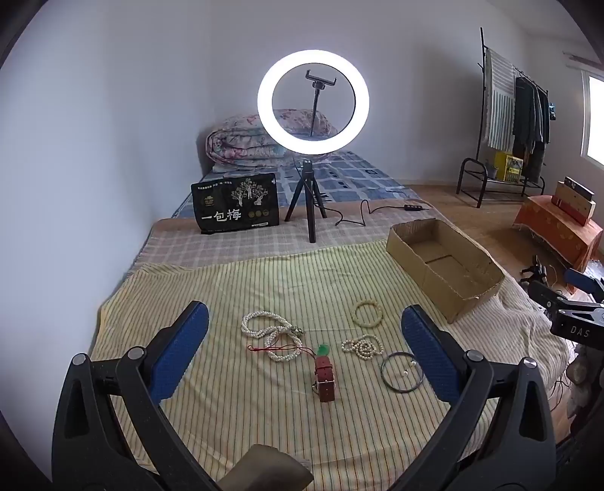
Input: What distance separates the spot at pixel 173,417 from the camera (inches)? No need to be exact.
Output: Along the camera's viewing axis, the spot at pixel 173,417 is 8 in out.
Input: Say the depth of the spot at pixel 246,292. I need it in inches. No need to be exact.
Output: Along the camera's viewing axis, the spot at pixel 246,292 is 17 in out.
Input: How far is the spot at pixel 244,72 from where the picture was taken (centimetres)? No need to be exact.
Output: The spot at pixel 244,72 lies at roughly 134 cm from the camera.
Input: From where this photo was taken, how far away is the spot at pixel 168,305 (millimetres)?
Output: From the viewpoint of this photo, the spot at pixel 168,305 is 382 mm away.
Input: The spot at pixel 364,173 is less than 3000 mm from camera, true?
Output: Yes.
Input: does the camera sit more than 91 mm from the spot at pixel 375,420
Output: Yes.
